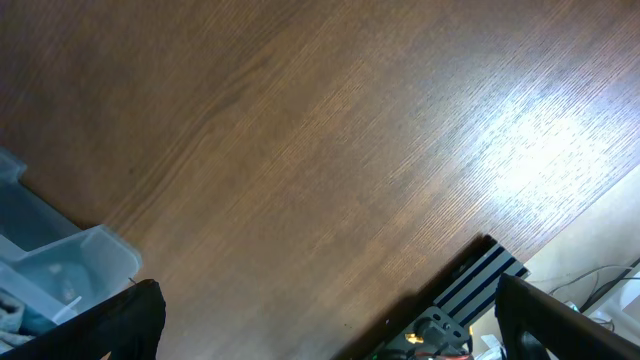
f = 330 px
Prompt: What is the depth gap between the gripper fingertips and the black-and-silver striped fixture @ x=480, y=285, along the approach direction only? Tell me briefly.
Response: 8.7 inches along the approach axis.

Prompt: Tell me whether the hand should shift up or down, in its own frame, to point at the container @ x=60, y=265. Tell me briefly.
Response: The gripper should go down.

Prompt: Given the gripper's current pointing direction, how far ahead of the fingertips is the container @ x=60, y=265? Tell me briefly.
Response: Estimated 6.6 inches.

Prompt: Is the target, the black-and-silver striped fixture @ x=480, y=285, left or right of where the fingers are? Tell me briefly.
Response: Easy: right.

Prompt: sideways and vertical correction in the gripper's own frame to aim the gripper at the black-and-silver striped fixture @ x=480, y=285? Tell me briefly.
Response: Move 7.5 inches to the right and 7.8 inches down.

